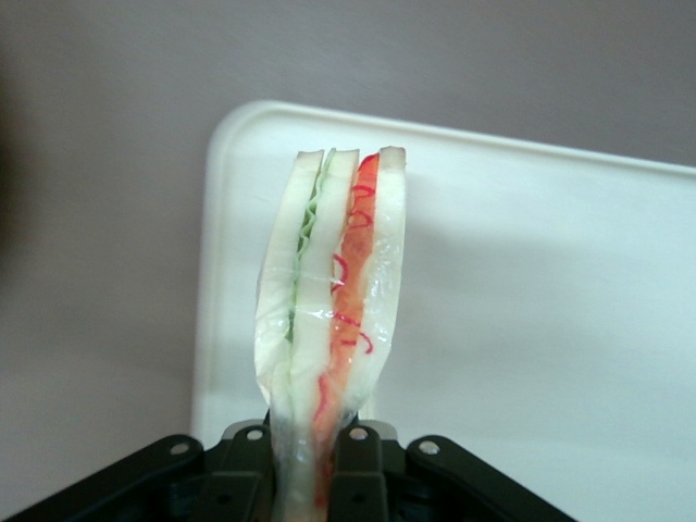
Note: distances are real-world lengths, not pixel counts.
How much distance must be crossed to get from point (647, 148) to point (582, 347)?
11.6 centimetres

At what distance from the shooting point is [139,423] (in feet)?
0.929

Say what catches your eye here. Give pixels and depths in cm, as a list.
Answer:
- tray [544, 317]: 24.6 cm
- sandwich [333, 325]: 14.3 cm

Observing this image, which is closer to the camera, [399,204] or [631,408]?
[399,204]

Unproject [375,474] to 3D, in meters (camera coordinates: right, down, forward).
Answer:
(0.006, 0.046, 0.094)

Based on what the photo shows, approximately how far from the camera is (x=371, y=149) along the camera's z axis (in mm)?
229

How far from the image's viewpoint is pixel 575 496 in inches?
10.87

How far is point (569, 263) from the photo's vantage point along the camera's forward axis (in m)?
0.238

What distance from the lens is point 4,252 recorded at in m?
0.257

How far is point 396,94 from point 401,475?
7.31 inches

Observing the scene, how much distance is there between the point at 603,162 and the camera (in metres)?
0.223

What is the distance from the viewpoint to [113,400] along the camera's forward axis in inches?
11.02

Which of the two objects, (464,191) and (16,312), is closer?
(464,191)

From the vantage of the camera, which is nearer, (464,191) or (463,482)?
(463,482)

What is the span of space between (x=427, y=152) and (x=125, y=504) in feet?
0.653

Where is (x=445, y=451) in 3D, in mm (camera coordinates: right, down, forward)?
(24, 47, 107)

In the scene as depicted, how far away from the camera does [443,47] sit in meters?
0.216

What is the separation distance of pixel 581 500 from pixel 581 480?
0.016 meters
